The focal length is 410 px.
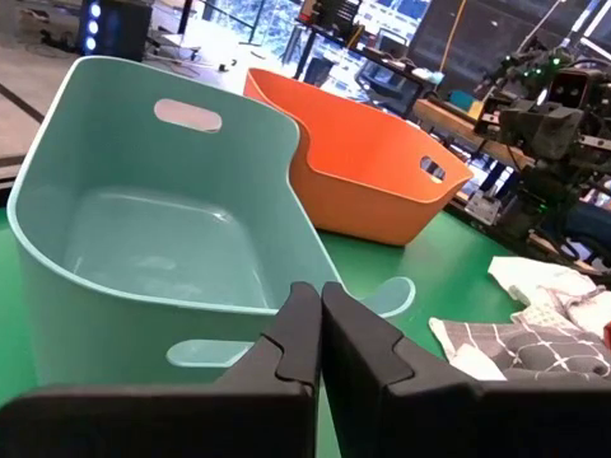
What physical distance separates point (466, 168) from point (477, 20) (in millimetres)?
3871

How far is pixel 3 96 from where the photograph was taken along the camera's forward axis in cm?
247.1

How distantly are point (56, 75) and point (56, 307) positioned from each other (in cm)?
357.2

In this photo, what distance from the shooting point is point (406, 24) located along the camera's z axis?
3914 millimetres

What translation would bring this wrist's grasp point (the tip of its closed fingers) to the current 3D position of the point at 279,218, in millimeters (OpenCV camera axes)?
(-26, -30, 254)

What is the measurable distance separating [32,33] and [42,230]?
4.17m

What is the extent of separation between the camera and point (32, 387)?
0.22 m

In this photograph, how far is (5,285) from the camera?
265 mm

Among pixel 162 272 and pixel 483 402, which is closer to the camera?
pixel 483 402

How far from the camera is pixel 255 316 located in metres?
0.15

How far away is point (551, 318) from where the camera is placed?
48.0 centimetres

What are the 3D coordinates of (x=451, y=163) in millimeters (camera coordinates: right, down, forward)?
(197, -89, 576)

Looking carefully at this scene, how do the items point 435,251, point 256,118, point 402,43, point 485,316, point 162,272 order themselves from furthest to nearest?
point 402,43
point 435,251
point 485,316
point 256,118
point 162,272

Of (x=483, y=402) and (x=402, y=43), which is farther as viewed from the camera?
(x=402, y=43)

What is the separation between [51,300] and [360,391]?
0.12 meters

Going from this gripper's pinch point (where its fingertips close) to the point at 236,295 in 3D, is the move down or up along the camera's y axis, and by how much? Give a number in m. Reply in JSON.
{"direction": "down", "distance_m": 0.033}

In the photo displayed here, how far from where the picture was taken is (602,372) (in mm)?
311

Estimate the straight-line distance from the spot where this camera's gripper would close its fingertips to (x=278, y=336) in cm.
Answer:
3.7

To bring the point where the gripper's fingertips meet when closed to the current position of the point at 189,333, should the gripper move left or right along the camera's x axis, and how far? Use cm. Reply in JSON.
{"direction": "left", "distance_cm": 4.6}

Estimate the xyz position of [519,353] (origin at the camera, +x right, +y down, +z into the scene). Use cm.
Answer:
(18.3, 10.6, 36.2)

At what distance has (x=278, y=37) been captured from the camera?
446.7cm

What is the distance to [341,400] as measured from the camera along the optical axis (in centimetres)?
8.1

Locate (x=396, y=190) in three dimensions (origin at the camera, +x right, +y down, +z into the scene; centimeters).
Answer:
(13.5, -5.8, 63.0)

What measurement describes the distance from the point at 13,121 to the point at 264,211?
2.61 meters

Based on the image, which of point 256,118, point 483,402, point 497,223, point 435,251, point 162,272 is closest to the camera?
point 483,402

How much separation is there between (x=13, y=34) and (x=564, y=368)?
171.63 inches

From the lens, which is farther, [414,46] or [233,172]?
[414,46]
